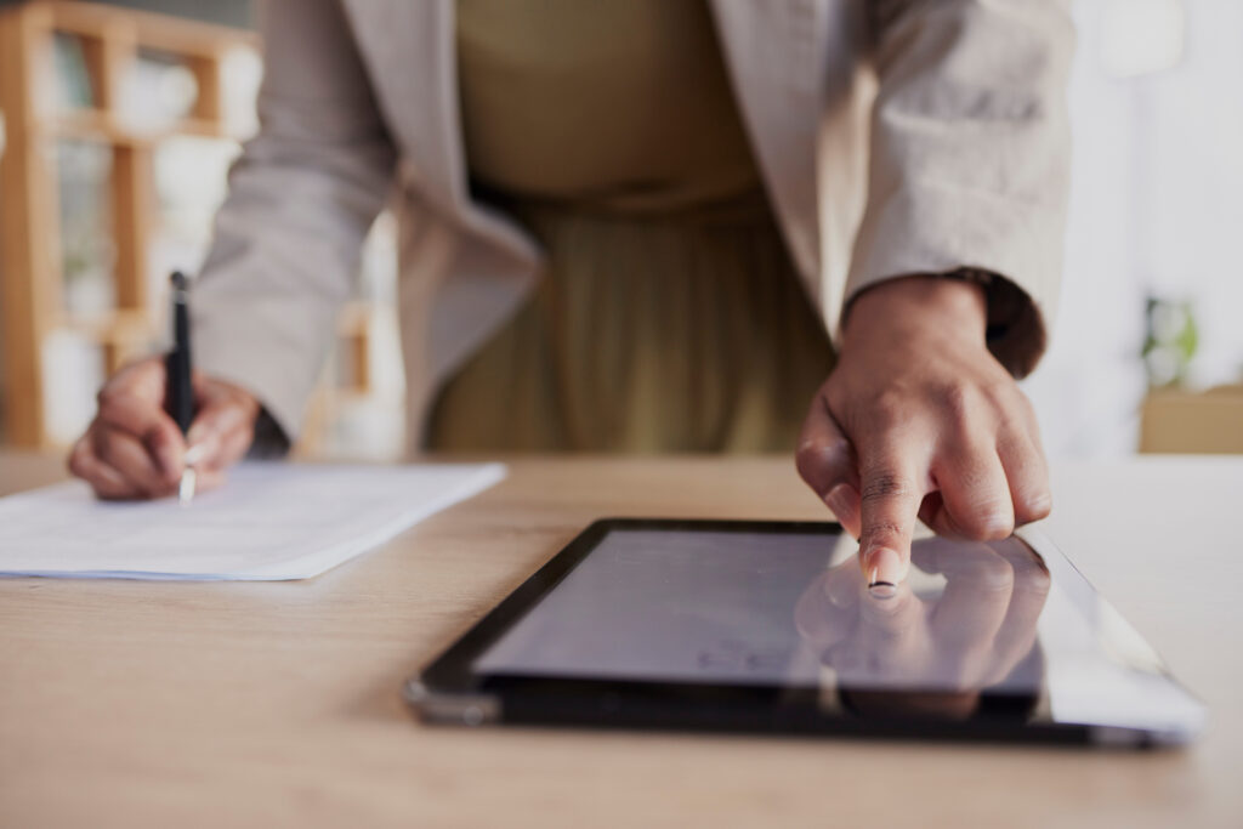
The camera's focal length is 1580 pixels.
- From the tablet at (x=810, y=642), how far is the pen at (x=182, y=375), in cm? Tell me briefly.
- They're about 47.3 cm apart.
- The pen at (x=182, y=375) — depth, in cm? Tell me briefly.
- I'd estimate 86.4 cm.
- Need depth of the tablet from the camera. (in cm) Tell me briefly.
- Around 51.1 cm.
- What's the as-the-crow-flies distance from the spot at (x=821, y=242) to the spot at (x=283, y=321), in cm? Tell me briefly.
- Estimated: 34.1 cm.
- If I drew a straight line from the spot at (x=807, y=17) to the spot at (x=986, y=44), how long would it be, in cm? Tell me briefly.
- Close to 14.9 cm.
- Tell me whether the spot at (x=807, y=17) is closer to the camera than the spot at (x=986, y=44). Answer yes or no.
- No.
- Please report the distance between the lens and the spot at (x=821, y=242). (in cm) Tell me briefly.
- Estimated at 100.6 cm.
